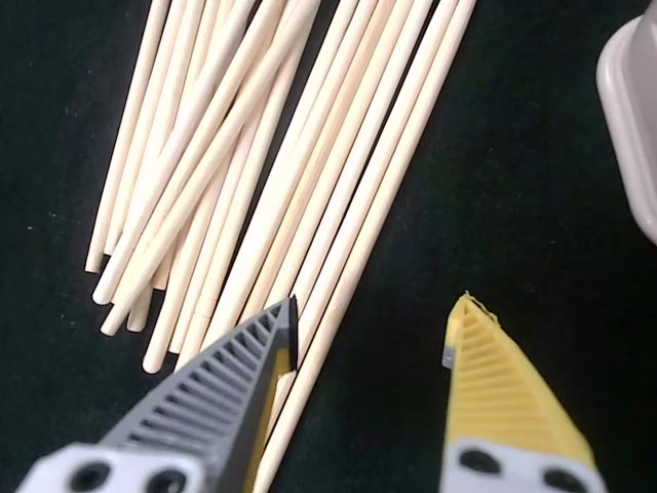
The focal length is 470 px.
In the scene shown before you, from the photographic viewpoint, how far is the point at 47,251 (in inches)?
6.87

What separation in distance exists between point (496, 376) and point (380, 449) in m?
0.05

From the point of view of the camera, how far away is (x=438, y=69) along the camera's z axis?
148 mm

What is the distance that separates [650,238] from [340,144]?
0.09 metres

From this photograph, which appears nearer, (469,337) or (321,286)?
(469,337)

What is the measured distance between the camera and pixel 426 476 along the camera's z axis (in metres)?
0.14

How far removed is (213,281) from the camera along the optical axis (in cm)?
15.9

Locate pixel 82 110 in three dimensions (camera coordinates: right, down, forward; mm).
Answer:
(-90, -50, 180)

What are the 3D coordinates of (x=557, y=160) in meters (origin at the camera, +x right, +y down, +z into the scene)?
(0.071, -0.024, 0.139)

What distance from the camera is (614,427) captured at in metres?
0.13

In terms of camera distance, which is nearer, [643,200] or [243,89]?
[643,200]

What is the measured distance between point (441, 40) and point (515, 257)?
0.07 meters

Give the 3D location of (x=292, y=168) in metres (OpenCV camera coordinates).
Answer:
(-0.008, -0.024, 0.156)

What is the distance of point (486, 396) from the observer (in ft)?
0.32

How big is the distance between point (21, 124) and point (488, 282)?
0.18 m

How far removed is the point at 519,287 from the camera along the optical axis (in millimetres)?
136

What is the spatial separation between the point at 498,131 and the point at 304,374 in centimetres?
9.6

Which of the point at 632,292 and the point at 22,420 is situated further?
the point at 22,420

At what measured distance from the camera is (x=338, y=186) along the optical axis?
152mm

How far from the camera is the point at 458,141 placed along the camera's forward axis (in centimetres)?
14.6

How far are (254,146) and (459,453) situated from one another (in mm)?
115
